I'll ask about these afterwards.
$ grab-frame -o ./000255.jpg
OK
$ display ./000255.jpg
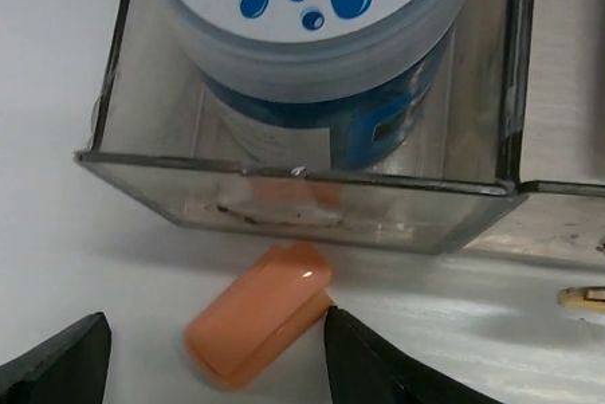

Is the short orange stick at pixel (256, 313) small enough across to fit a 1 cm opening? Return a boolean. False
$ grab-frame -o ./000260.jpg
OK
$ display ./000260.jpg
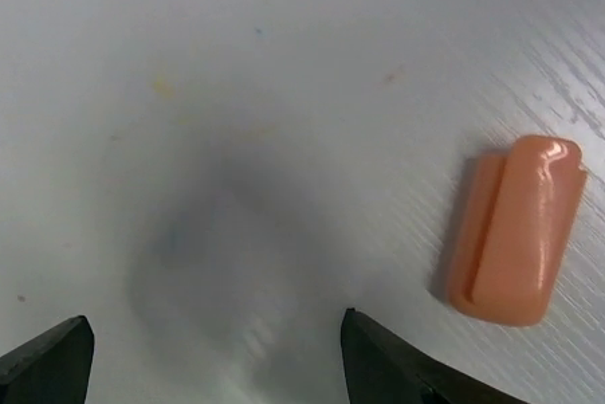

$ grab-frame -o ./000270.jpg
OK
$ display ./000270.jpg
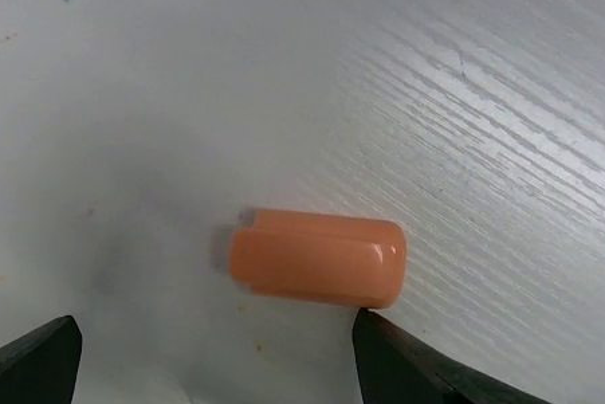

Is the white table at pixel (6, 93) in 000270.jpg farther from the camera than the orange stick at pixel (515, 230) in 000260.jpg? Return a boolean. True
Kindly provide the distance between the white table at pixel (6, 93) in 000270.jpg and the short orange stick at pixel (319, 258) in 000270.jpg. ~10.0 cm
